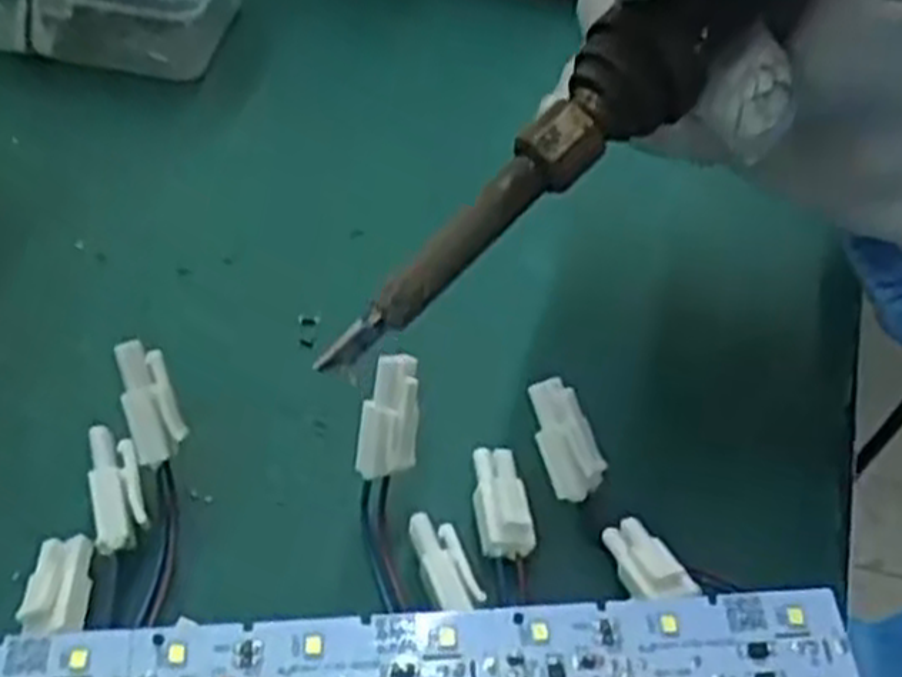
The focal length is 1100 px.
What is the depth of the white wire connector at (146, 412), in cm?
22.9
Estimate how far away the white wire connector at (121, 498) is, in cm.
22.6
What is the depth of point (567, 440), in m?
0.234
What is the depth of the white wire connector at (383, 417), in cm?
22.7
